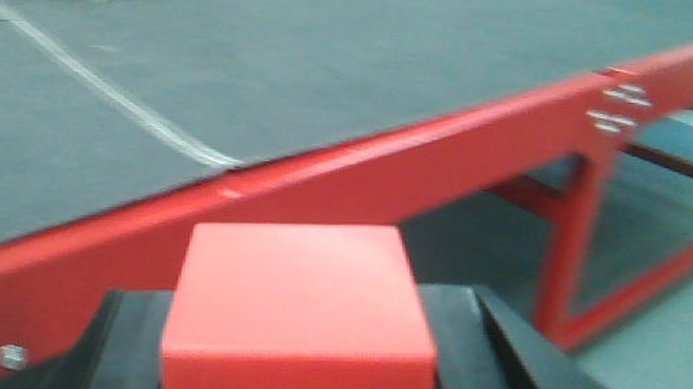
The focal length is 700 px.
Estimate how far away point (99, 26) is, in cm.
113.3
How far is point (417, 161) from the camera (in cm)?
79.9
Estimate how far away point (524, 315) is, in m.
2.077
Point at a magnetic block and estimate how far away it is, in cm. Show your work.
Location: (298, 358)
Endpoints: (163, 366), (435, 366)
Span in pixels = 435 - 163 = 272 px
Physical span ≈ 3.4 cm
Depth = focal length × physical span / span in pixels = 700 × 3.4 / 272 = 8.8 cm
